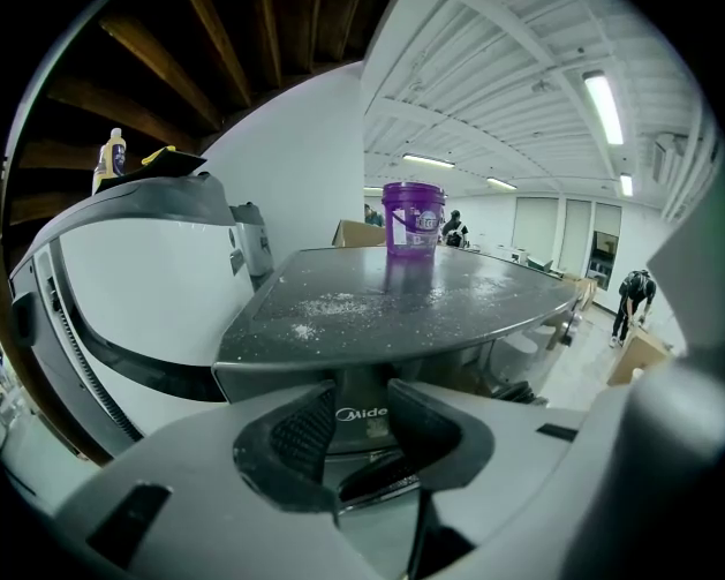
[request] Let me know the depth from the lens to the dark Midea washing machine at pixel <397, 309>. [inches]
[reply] 6.6 in.
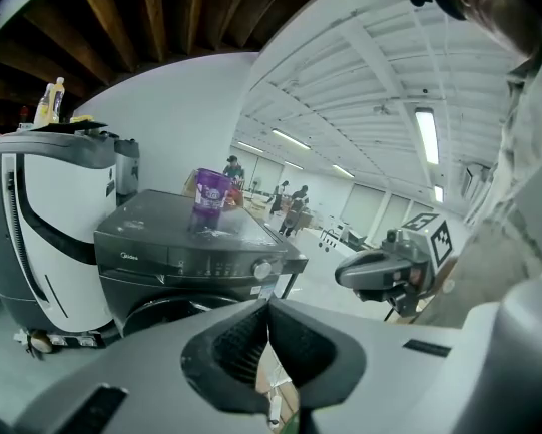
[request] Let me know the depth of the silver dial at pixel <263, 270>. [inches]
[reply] 19.2 in.
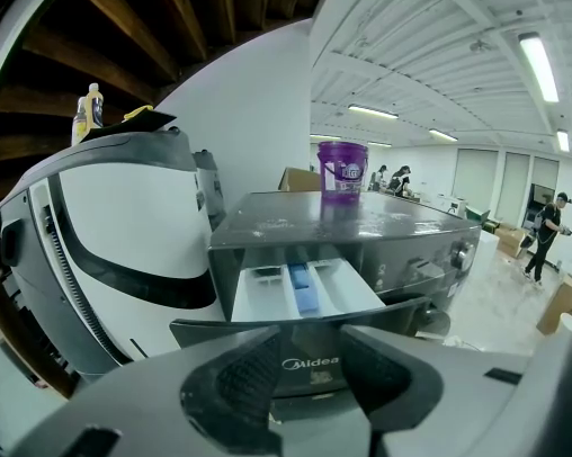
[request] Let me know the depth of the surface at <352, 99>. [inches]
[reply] 123.8 in.
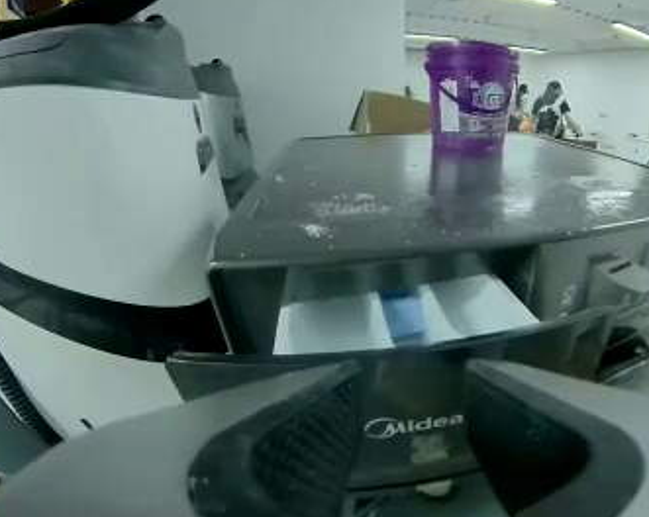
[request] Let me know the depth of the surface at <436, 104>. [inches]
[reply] 17.6 in.
